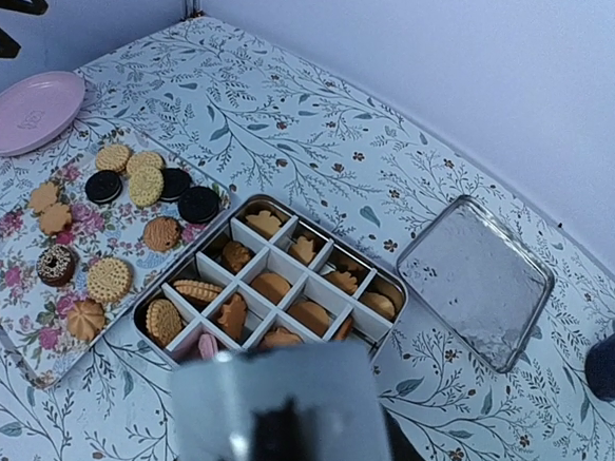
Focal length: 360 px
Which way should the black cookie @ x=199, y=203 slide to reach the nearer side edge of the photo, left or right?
left
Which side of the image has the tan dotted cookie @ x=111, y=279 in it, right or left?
left
